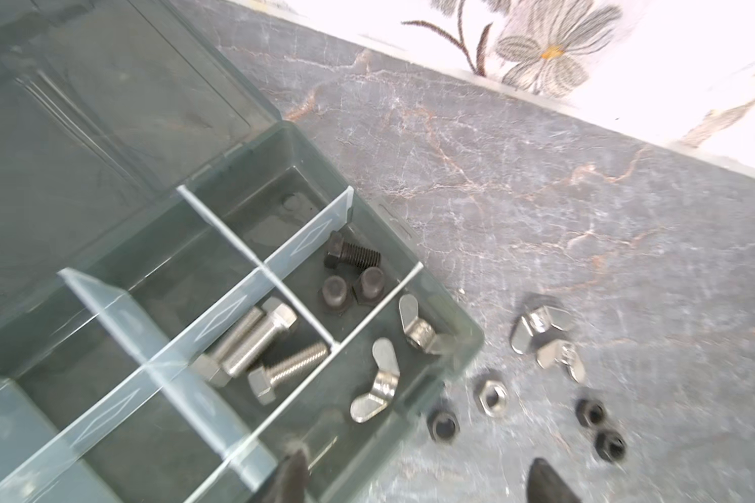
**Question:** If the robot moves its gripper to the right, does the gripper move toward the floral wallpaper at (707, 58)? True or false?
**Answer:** true

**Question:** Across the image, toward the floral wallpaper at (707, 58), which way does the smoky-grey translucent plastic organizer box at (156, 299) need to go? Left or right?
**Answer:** right

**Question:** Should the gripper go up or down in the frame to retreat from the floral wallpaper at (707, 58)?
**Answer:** down

